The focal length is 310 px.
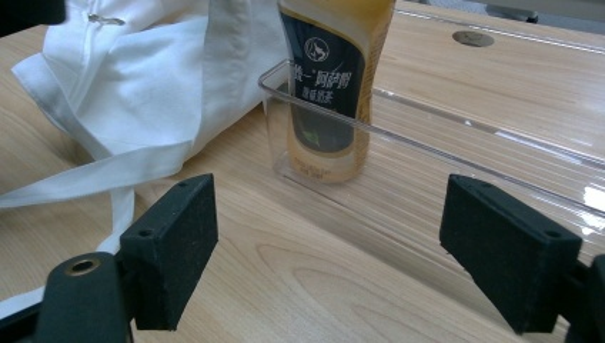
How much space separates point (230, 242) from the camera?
0.656 feet

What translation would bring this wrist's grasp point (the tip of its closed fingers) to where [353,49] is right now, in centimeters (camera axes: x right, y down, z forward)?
(1.8, -7.1, 5.2)

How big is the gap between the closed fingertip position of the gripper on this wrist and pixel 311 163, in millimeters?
105

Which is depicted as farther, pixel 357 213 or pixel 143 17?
pixel 143 17

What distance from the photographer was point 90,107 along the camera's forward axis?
29.2 centimetres

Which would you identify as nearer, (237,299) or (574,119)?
(237,299)

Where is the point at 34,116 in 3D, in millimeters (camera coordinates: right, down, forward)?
(-265, -54, 306)

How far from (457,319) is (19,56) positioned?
0.556 metres

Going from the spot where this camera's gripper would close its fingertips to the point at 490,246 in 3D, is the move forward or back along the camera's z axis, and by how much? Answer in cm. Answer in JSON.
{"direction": "back", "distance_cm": 3.4}

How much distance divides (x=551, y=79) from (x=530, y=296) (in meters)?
0.354

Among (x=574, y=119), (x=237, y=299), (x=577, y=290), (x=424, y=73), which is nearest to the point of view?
(x=577, y=290)

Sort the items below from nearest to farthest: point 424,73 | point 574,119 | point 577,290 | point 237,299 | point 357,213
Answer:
1. point 577,290
2. point 237,299
3. point 357,213
4. point 574,119
5. point 424,73

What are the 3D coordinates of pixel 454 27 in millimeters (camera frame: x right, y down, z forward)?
(205, -192, 414)

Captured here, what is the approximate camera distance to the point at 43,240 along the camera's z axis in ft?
0.685

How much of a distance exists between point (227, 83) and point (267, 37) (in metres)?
0.046

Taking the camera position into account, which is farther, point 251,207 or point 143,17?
point 143,17

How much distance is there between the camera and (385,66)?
1.146 feet

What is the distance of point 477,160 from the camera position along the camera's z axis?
0.245m

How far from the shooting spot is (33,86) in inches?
8.95

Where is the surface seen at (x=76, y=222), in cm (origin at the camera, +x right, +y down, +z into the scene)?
(-16.0, 3.6, 21.8)

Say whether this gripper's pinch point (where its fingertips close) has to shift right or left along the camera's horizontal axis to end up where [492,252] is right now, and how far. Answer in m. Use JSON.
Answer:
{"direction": "right", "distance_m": 0.039}

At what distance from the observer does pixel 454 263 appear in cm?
18.7

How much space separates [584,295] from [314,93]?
0.148 m

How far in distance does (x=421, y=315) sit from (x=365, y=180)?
9.7cm

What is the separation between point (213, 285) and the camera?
0.593 feet

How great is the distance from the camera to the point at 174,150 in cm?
21.5

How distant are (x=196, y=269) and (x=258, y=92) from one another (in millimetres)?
180
